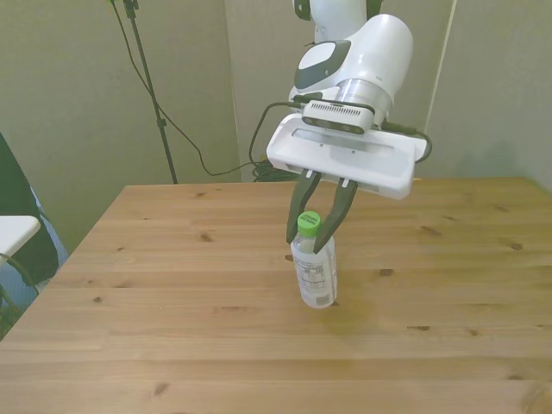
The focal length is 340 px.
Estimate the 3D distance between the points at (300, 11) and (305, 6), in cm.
2.3
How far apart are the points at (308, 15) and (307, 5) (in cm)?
3.0
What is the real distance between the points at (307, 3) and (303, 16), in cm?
4.9
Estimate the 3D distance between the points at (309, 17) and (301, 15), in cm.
2.0
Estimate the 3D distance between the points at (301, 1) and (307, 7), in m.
0.019
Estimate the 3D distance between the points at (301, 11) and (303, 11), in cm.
0.5
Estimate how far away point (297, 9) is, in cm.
80.7
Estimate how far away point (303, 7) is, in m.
0.792
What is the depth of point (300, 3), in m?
0.785
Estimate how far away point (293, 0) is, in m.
0.797
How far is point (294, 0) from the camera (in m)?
0.793
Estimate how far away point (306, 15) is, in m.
0.812
